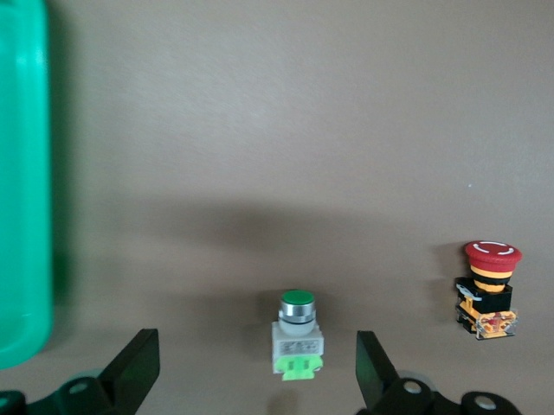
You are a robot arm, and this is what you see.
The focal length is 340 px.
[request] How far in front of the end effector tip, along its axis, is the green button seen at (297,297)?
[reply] 9.4cm.
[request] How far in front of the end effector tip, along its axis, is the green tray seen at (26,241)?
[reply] 5.4cm.
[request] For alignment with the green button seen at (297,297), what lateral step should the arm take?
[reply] Right 2.4cm.
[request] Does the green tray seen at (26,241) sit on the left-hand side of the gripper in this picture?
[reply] Yes.
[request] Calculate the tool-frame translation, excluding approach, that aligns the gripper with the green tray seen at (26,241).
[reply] Left 15.4cm, up 3.8cm.
